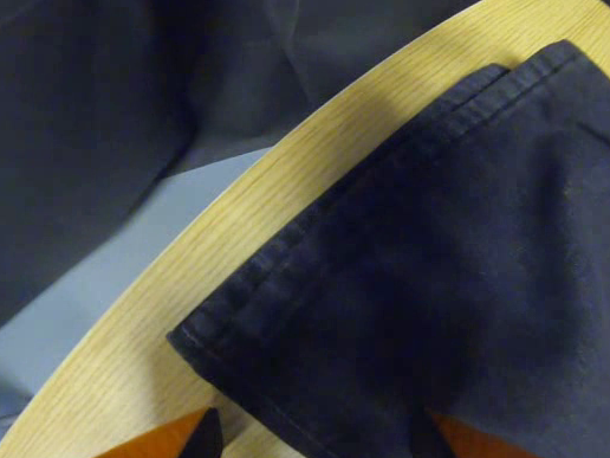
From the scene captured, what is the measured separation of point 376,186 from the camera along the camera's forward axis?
0.170 m

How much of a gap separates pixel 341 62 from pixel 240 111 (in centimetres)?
27.3

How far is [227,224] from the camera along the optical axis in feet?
0.535

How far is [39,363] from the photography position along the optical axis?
86.2 centimetres

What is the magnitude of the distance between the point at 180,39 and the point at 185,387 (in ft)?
1.875

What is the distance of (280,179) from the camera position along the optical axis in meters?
0.167

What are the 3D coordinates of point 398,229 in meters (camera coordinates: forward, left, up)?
(0.168, -0.043, 0.000)

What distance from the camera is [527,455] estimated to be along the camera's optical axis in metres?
0.087

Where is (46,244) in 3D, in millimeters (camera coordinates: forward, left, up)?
(691, 567, -25)

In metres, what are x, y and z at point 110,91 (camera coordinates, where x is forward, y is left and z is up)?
(0.486, 0.293, 0.242)

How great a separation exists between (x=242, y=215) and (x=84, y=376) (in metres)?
0.121

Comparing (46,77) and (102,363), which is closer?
(102,363)

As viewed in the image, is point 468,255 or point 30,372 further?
point 30,372

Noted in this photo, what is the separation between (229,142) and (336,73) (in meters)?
0.353

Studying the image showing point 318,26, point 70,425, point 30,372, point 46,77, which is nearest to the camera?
point 70,425

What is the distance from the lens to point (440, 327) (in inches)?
6.24

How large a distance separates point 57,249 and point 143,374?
2.519ft

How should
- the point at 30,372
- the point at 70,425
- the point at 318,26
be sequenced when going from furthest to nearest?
the point at 30,372 → the point at 318,26 → the point at 70,425

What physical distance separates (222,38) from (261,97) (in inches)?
7.91

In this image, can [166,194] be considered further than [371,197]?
Yes

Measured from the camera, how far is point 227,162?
3.138 ft

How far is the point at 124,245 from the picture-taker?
2.978 feet

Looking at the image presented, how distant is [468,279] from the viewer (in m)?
0.163
